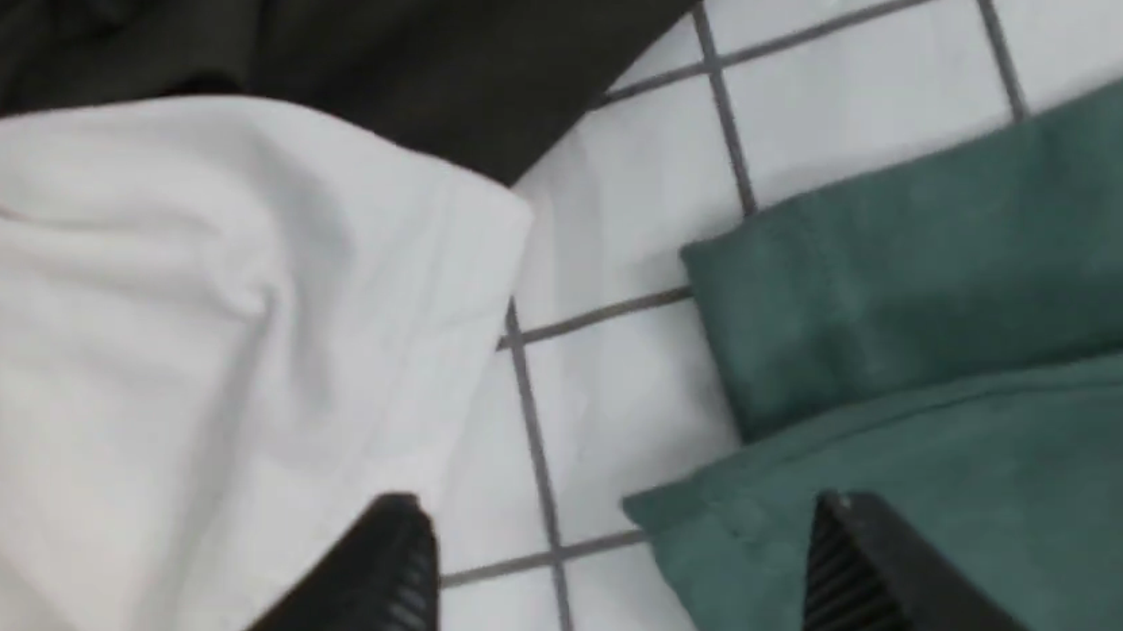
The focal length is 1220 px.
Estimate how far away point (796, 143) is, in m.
0.21
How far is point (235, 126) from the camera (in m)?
0.19
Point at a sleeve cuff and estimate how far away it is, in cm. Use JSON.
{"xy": [793, 315], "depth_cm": 20.6}
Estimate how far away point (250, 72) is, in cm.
19.8
